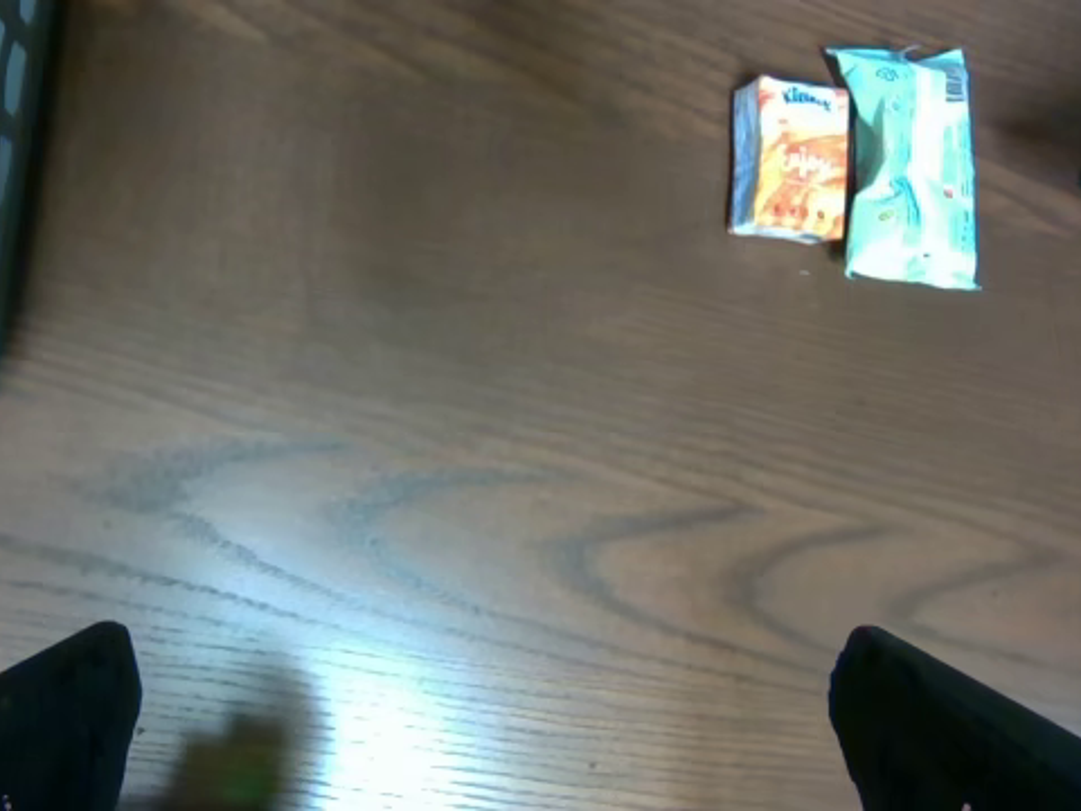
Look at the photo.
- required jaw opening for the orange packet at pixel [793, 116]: 5 cm.
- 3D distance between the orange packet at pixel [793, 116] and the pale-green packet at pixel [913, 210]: 9 cm.
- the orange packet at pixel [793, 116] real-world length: 8 cm.
